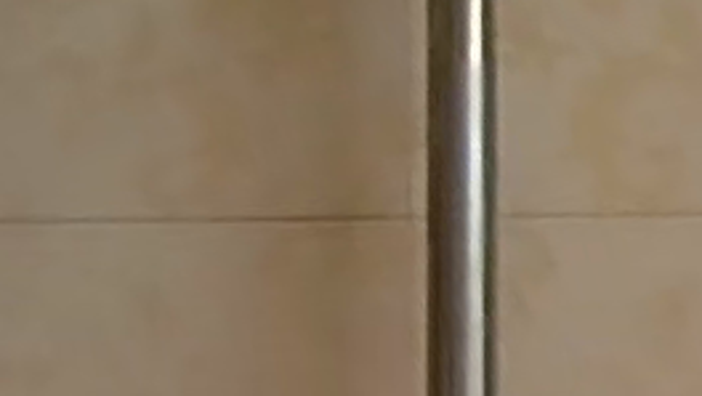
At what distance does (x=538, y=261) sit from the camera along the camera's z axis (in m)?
0.57

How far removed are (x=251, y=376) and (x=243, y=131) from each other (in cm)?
9.6

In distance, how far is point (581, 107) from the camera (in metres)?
0.57

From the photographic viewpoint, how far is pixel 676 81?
0.57 meters

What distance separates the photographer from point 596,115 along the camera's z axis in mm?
569

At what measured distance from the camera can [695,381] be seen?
56.0 centimetres

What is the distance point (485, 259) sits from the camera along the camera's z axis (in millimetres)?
511

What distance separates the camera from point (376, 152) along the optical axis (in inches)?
23.34

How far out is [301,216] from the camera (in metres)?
0.59

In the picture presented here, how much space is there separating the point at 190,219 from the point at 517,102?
136 millimetres

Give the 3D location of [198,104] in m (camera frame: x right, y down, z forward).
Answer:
(-0.061, -0.037, 0.599)

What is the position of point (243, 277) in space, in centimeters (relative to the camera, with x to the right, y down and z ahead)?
(-4.2, 3.1, 58.9)

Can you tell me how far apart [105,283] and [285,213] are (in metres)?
0.08

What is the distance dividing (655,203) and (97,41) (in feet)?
0.75

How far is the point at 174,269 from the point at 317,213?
6.1cm

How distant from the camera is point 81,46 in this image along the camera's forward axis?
0.61m

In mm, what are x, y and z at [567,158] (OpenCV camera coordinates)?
(81, -15, 568)

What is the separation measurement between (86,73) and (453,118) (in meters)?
0.17
